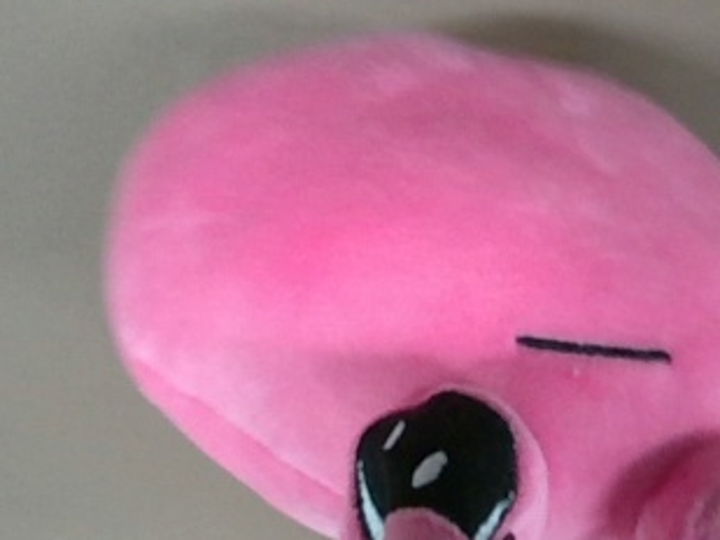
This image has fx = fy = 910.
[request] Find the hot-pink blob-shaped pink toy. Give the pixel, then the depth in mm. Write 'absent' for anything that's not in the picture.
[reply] (429, 231), 200 mm
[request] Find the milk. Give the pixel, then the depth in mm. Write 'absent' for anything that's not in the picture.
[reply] absent
